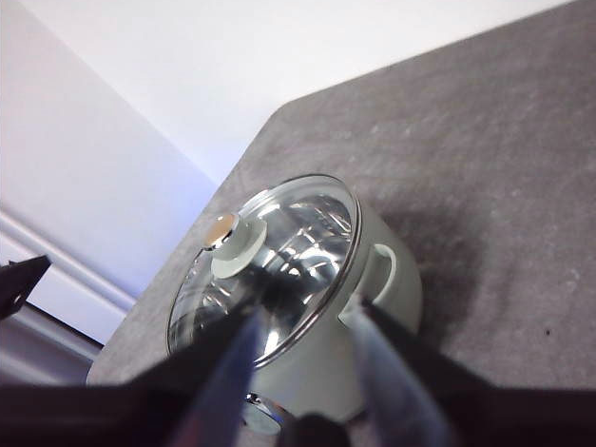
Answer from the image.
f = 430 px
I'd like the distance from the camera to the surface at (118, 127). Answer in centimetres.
Maybe 147.2 cm.

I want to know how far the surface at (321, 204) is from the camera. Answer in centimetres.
46.6 cm, roughly.

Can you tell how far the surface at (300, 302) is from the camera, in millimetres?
538 mm or so.

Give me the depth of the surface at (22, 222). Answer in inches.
54.2 in from the camera.

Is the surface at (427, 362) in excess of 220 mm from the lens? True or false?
false

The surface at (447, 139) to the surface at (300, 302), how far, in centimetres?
They're about 29.9 cm apart.

